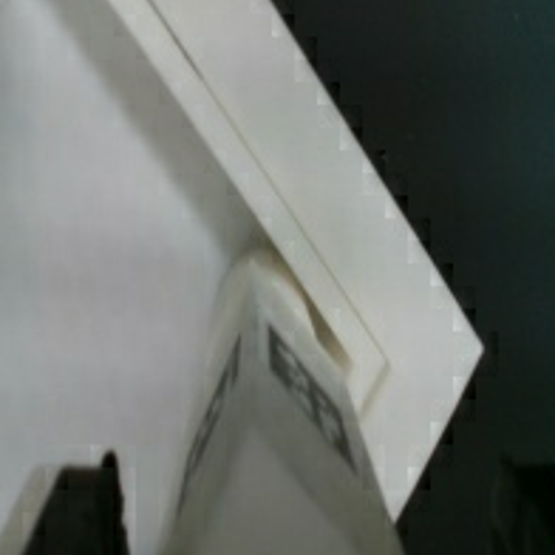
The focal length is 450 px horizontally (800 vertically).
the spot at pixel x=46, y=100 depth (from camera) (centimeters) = 14
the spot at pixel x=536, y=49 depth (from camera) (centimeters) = 15
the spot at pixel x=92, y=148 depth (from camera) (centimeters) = 14
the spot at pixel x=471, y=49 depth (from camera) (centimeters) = 15
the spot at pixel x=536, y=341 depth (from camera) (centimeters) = 17
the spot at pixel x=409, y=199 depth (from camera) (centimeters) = 16
